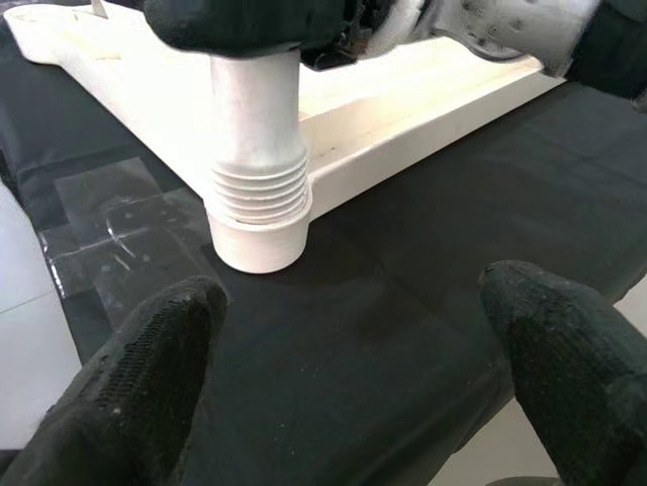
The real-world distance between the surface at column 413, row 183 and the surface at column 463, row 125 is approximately 7.9 cm.
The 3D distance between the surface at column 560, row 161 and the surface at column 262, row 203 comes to 29.7 cm.
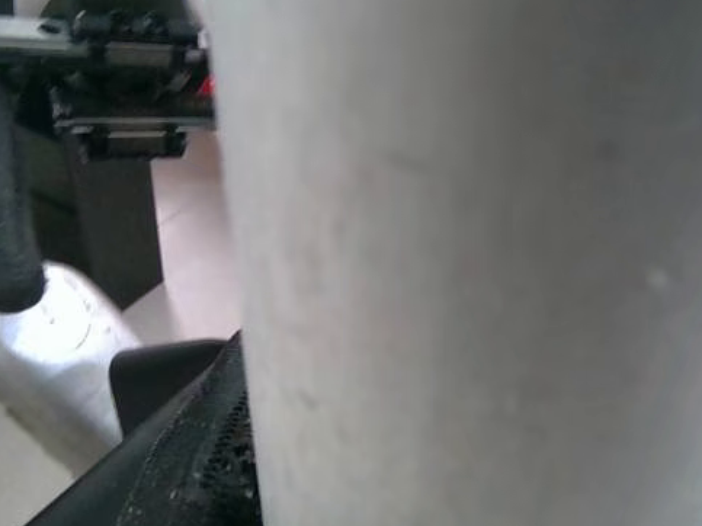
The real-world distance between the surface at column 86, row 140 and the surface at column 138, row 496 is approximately 15.9 cm.
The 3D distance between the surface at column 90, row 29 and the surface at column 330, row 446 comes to 15.2 cm.
